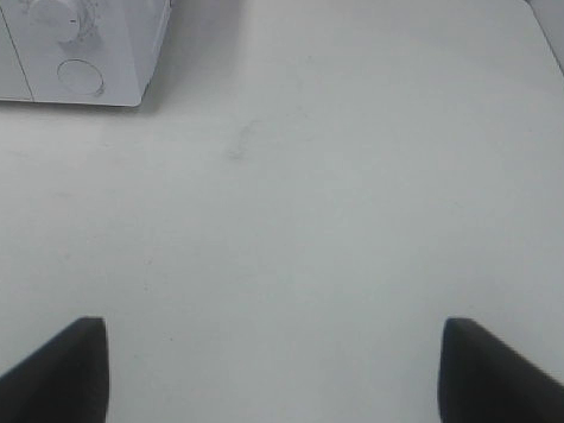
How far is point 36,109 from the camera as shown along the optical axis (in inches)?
20.95

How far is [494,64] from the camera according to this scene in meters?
0.596

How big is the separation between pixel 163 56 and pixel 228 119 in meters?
0.116

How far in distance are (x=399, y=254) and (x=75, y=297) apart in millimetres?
233

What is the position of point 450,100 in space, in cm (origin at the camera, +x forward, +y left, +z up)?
(55.9, -15.8, 10.4)

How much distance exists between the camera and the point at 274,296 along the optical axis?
0.414 meters

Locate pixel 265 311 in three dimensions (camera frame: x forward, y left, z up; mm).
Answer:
(406, 11, -69)

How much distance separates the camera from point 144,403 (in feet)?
1.194

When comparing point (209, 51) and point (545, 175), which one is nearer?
point (545, 175)

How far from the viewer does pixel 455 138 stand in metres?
0.525

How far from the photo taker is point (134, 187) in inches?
18.75

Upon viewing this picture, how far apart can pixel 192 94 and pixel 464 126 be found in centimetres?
25.0

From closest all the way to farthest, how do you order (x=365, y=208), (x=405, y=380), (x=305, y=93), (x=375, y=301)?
(x=405, y=380) < (x=375, y=301) < (x=365, y=208) < (x=305, y=93)

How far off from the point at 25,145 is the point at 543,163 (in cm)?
43.9

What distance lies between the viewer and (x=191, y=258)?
432 millimetres

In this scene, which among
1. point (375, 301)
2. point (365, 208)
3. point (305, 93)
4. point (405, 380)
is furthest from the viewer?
point (305, 93)

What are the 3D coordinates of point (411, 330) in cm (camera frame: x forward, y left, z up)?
(40.0, -8.7, -8.0)

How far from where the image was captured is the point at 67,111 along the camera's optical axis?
53.2 cm

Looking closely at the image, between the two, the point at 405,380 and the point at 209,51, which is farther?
the point at 209,51

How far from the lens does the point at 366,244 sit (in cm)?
44.6

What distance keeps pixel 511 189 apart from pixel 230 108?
25.1 cm

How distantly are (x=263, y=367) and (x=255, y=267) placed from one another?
0.077 meters
